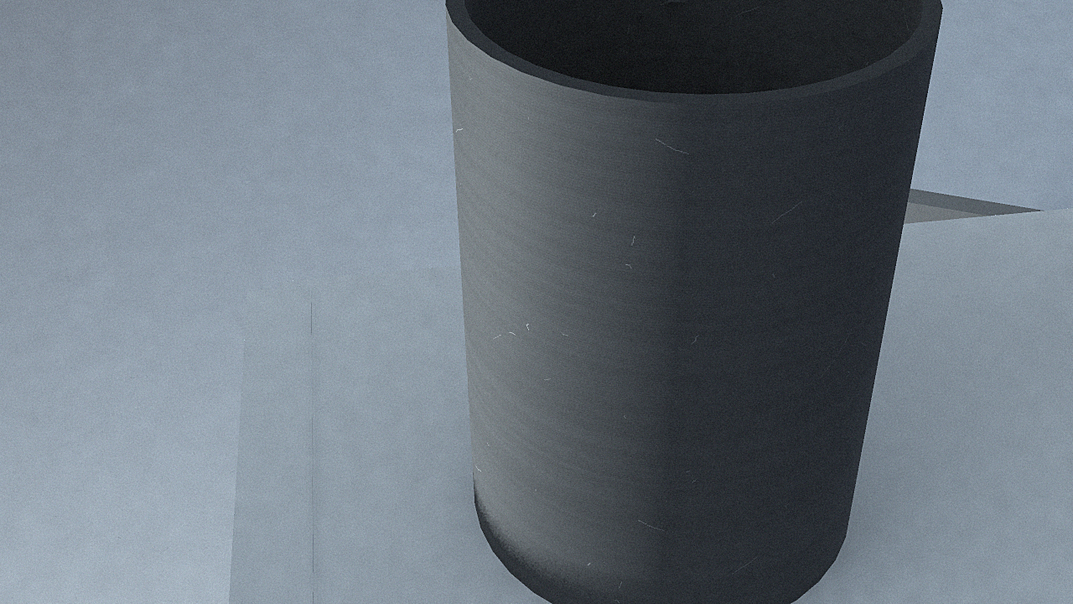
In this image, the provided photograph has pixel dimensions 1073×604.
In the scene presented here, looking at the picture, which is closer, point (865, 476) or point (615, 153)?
point (615, 153)

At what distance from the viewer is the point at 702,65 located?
259mm

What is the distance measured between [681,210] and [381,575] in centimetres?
11.0

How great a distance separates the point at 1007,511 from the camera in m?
0.271

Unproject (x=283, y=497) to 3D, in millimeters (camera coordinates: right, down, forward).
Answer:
(-54, 42, 276)

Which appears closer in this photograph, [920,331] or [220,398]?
[920,331]

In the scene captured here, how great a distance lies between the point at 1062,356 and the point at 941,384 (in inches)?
1.30

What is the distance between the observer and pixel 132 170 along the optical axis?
272.0 centimetres

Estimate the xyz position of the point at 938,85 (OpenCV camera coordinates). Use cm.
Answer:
(92.4, -49.8, 298.1)

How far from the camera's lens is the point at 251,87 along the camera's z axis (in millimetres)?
3018

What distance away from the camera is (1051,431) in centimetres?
29.0

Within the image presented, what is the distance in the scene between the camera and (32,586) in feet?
5.932

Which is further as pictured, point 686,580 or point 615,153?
point 686,580

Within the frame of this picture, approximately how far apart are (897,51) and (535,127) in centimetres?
5.5

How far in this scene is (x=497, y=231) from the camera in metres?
0.211

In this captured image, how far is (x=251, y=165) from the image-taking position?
107.48 inches

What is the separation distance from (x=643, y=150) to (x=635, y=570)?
0.287 feet
